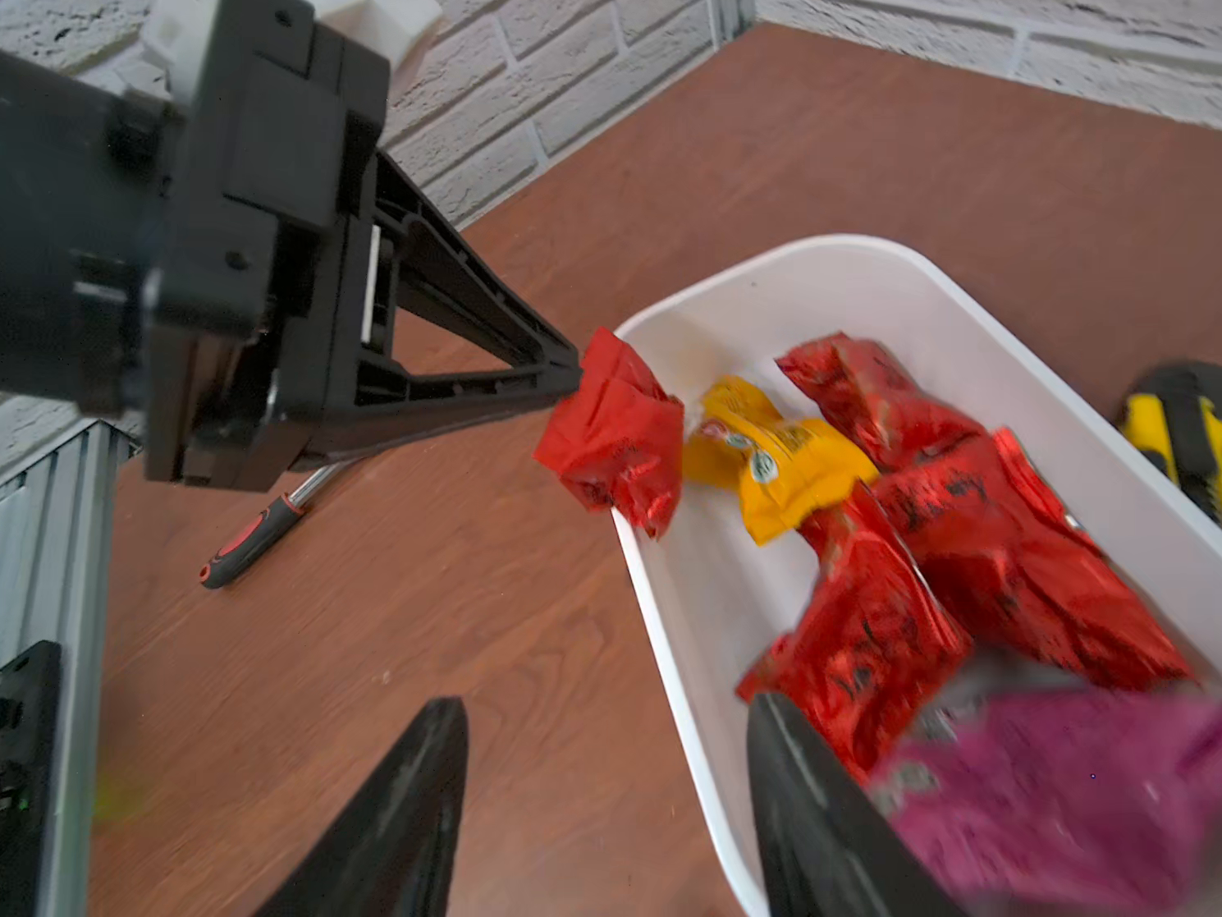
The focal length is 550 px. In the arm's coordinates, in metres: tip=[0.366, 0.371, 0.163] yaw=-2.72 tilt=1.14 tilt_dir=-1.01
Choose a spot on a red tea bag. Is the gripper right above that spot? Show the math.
Red tea bag: at (611, 442)
Where the gripper would land: (693, 788)
Offset right in the picture ≈ -0.012 m
Offset up in the picture ≈ 0.083 m
Picture right, in the arm's axes = (cos(yaw), sin(yaw)) = (cos(-2.72), sin(-2.72)) = (-0.912, -0.409)
Picture up, in the arm's axes = (-sin(yaw), cos(yaw)) = (0.409, -0.912)
Move = offset right × picture right + offset up × picture up = -0.012 × (-0.912, -0.409) + 0.083 × (0.409, -0.912) = (0.045, -0.071) m
New position = tip + move = (0.366, 0.371) + (0.045, -0.071) = (0.411, 0.300) m
Length of the move = √(0.045² + (-0.071)²) = 0.084 m
Lined up (within 0.02 m)? 0.084 ≥ 0.02, so no
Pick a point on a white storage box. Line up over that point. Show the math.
White storage box: at (704, 603)
Where the gripper would land: (693, 788)
Offset right in the picture ≈ 0.000 m
Offset up in the picture ≈ 0.073 m
Picture right, in the arm's axes = (cos(yaw), sin(yaw)) = (cos(-2.72), sin(-2.72)) = (-0.912, -0.409)
Picture up, in the arm's axes = (-sin(yaw), cos(yaw)) = (0.409, -0.912)
Move = offset right × picture right + offset up × picture up = 0.000 × (-0.912, -0.409) + 0.073 × (0.409, -0.912) = (0.030, -0.067) m
New position = tip + move = (0.366, 0.371) + (0.030, -0.067) = (0.396, 0.304) m
Length of the move = √(0.030² + (-0.067)²) = 0.073 m
Lined up to begin with (within 0.02 m)? 0.073 ≥ 0.02, so no
